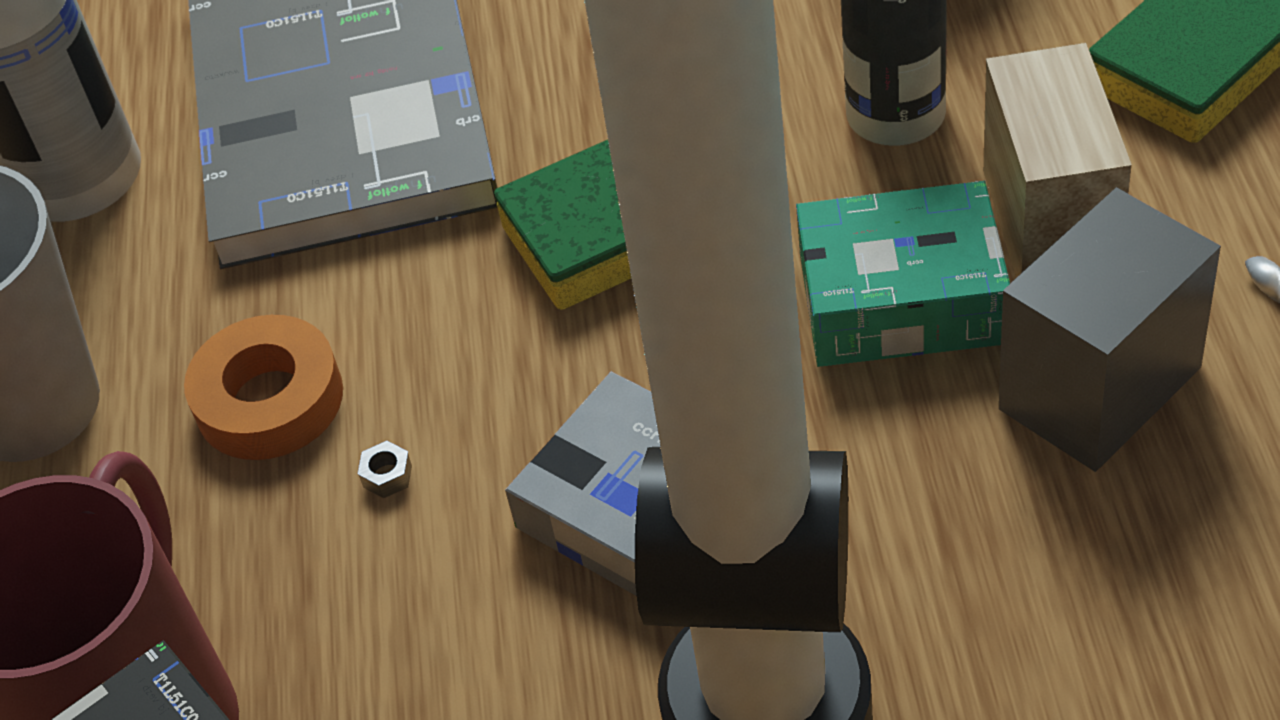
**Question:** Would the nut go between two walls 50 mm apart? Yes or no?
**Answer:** Yes.

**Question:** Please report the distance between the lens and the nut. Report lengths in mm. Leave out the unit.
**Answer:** 851

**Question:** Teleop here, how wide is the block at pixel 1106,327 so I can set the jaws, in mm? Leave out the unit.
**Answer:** 105

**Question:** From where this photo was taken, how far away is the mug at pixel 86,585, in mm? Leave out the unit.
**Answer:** 772

